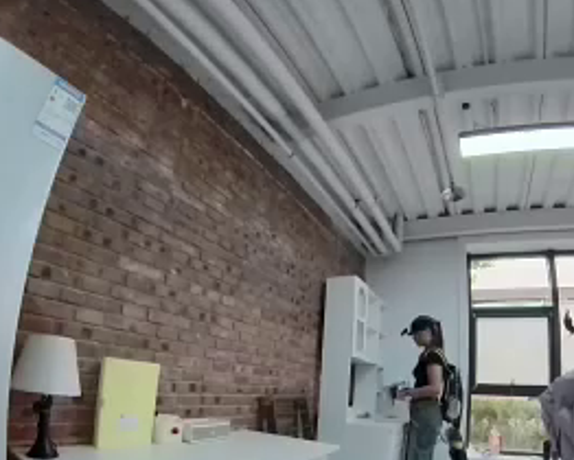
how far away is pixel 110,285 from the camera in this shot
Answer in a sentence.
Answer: It's 118 cm away.
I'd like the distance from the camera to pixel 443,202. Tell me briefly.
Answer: Roughly 339 cm from the viewpoint.
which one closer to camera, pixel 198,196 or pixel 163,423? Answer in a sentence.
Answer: That's pixel 163,423.
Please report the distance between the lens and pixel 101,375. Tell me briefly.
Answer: Somewhere near 99 cm.
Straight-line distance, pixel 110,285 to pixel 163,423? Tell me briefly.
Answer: approx 57 cm
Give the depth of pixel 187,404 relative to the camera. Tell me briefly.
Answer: 132 cm or so.
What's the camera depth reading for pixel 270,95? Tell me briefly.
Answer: About 188 cm.
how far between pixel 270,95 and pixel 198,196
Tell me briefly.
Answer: 68 cm
